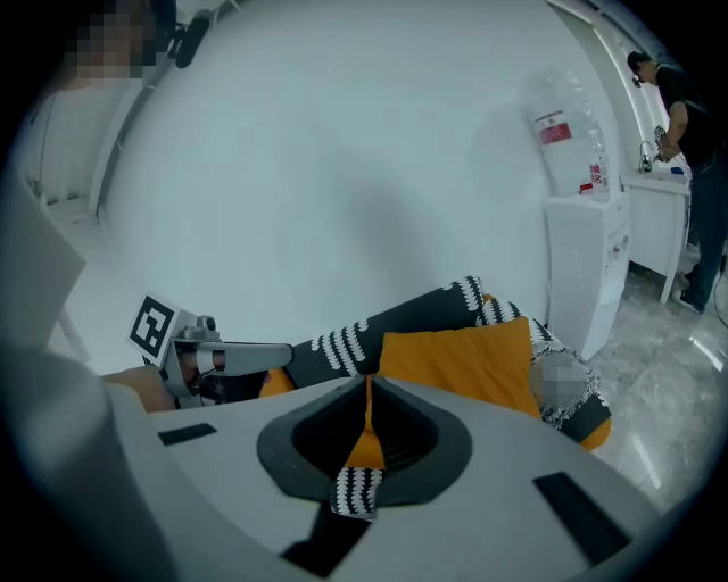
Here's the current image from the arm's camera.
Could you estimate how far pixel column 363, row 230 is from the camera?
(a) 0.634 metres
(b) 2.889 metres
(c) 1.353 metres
(a) 0.634 metres
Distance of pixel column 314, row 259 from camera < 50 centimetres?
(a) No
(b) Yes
(a) No
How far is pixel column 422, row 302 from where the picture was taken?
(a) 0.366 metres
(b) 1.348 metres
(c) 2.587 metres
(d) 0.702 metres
(d) 0.702 metres
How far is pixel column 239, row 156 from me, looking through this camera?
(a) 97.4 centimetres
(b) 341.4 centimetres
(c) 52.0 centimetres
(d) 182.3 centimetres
(c) 52.0 centimetres
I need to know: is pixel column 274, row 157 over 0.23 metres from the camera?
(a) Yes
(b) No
(a) Yes
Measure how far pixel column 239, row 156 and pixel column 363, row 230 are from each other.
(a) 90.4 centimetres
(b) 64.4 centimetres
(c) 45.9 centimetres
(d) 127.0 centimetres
(b) 64.4 centimetres
